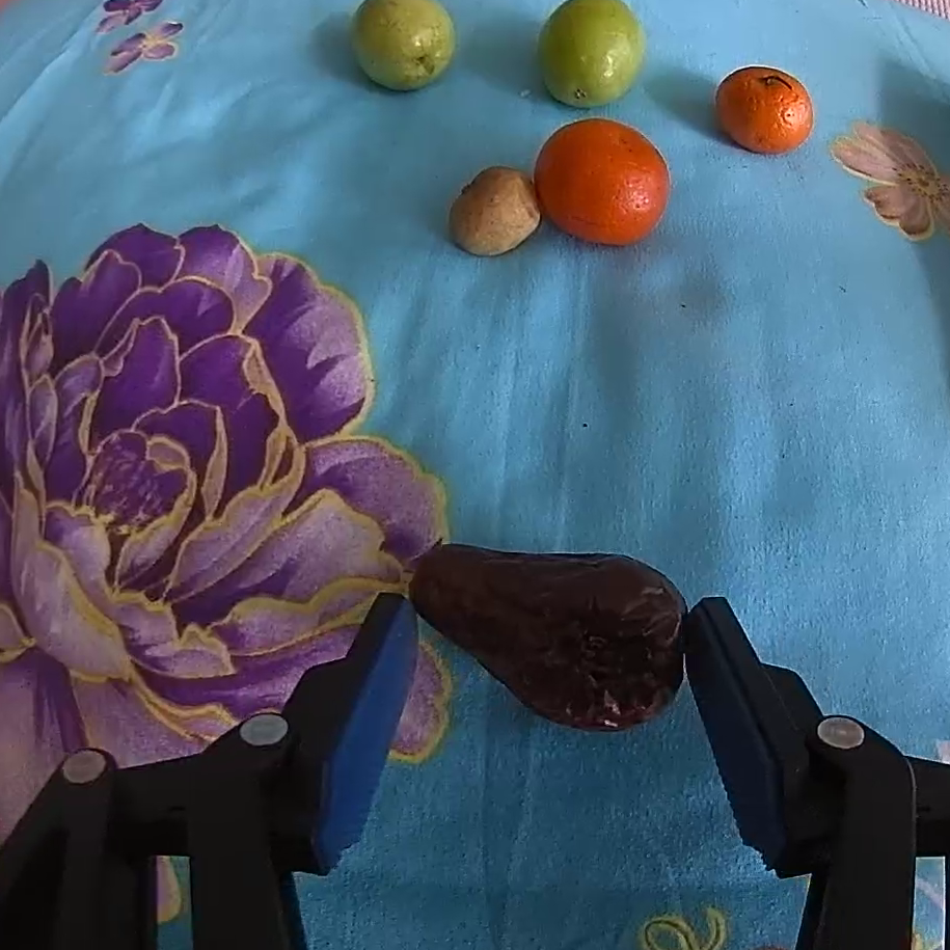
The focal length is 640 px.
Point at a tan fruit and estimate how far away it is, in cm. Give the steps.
Pixel: (495, 210)
Edges: (448, 223), (537, 200)
Apparent span = √((537 − 448)² + (223 − 200)²) = 92 px
Real span ≈ 2.5 cm
Depth = focal length × real span / apparent span = 640 × 2.5 / 92 = 17.4 cm
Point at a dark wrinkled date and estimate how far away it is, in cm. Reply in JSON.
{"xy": [555, 639], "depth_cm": 10.7}
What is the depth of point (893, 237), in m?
0.195
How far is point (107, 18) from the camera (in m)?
0.221
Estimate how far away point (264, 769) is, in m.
0.066
